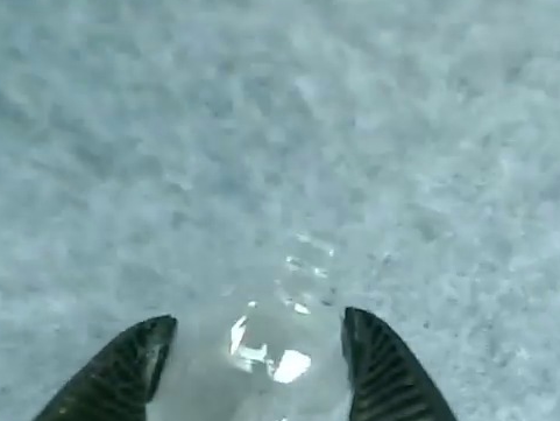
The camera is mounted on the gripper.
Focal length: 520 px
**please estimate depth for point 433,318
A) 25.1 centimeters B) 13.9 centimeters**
B

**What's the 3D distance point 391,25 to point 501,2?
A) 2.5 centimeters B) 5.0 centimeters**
A

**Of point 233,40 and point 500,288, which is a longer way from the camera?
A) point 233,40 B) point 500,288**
B

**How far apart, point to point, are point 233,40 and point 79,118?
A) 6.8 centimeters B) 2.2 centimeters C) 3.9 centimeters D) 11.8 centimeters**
C

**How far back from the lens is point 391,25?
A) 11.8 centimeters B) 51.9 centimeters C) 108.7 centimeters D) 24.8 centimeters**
A

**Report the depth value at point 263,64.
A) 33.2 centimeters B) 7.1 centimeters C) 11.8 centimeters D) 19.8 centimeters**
C

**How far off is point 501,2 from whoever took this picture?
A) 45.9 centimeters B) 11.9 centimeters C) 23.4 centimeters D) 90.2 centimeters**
B

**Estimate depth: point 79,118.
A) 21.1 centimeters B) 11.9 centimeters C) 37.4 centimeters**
B

